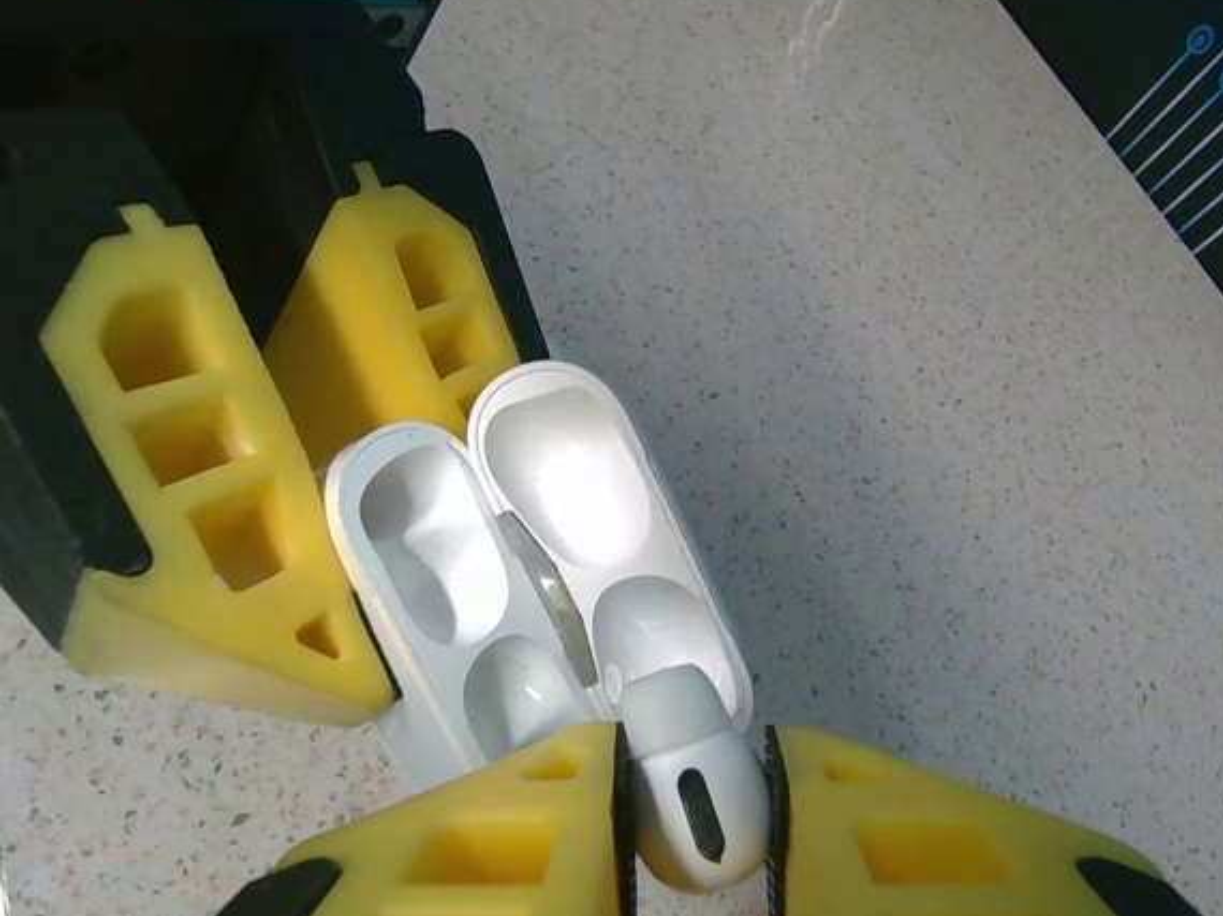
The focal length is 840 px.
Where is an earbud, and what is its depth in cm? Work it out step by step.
Pixel: (698, 784)
Edges: (683, 665), (710, 889)
Size in pixels = √((710 − 683)² + (889 − 665)²) = 226 px
Physical size ≈ 2.2 cm
Depth = focal length × physical size / size in pixels = 840 × 2.2 / 226 = 8.2 cm
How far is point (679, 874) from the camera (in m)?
0.081
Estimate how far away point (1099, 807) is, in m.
0.367
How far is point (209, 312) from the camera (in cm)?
9.4
